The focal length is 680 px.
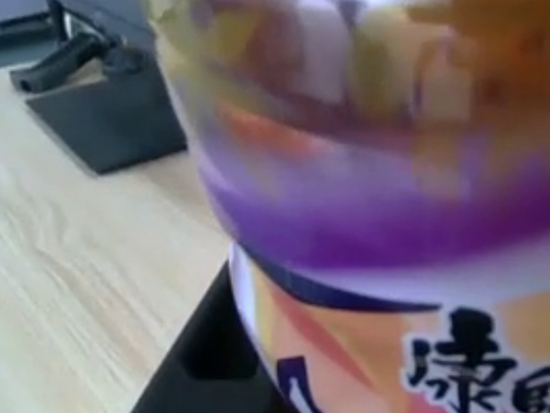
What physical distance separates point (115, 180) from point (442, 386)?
24.78 inches

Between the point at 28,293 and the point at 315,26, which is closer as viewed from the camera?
the point at 315,26

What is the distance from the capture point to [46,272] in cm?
55.2

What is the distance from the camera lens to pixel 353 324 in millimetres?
66

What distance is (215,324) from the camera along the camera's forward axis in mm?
97

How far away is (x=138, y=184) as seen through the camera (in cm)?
66.0

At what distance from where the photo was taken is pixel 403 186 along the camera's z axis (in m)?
0.055

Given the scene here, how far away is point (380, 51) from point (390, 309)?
25 millimetres

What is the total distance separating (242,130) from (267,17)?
0.036ft

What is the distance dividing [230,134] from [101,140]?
0.694 meters

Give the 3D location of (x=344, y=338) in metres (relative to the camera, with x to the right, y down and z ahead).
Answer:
(0.007, 0.013, 0.068)

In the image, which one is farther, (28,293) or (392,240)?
(28,293)

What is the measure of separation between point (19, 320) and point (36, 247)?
94 mm

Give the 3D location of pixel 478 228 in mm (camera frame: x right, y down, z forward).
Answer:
(17, 2, 54)

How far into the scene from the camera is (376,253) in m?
0.060

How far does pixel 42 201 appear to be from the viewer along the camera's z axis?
0.651 metres

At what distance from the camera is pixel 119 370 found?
44.4 centimetres

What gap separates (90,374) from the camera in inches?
17.50

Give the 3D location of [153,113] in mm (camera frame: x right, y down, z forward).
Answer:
(-126, -101, 780)

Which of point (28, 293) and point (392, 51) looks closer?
point (392, 51)

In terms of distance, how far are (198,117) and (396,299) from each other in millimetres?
26
